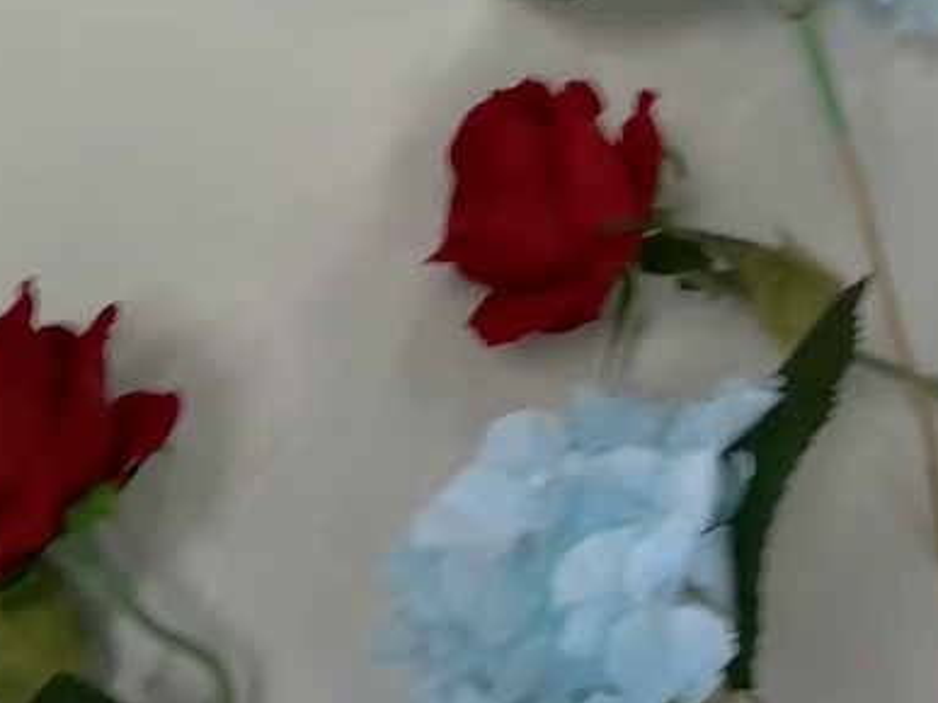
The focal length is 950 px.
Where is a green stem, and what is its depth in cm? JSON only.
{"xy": [88, 563], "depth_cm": 29.2}
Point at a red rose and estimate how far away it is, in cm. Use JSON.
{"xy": [536, 197], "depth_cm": 27.7}
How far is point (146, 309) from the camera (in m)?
0.310
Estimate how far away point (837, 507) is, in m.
0.334
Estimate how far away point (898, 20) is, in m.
0.357
